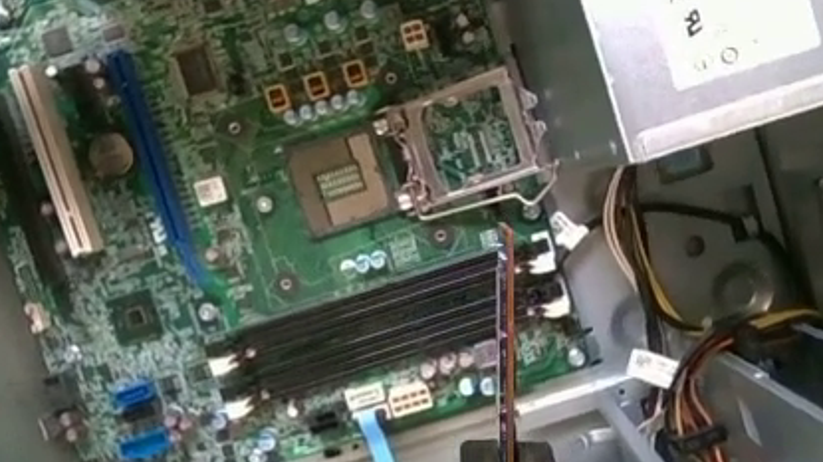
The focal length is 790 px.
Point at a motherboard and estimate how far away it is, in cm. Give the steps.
Location: (254, 163)
Endpoints: (12, 270), (529, 117)
Size in the image = sqrt((529 - 12)^2 + (270 - 117)^2) = 539 px
True size: about 24.6 cm
Depth = focal length * true size / size in the image = 790 * 24.6 / 539 = 36.1 cm
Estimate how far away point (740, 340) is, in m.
0.313
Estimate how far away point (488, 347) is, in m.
0.360
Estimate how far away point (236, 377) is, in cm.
35.0
